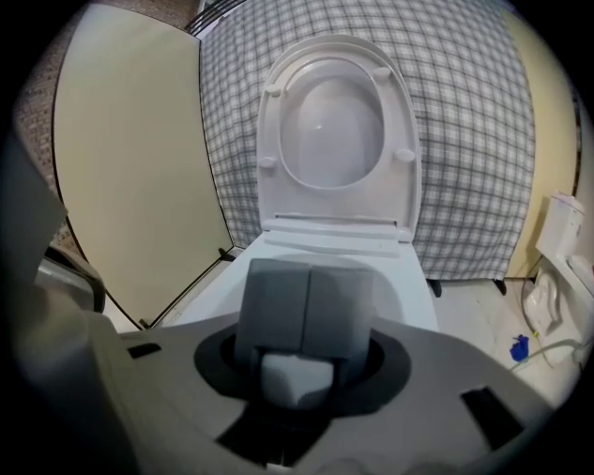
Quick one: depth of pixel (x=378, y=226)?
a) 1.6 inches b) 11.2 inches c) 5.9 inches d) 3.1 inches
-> b)
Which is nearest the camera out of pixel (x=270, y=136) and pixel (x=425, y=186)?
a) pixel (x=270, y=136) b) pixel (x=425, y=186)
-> a)
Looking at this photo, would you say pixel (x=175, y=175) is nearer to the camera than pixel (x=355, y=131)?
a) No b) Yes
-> a)
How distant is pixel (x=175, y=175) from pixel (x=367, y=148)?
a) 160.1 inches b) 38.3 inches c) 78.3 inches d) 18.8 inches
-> b)
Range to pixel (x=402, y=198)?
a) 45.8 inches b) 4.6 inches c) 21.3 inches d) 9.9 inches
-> d)
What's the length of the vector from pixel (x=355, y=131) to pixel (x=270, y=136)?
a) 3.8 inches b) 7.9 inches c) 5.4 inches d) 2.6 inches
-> b)
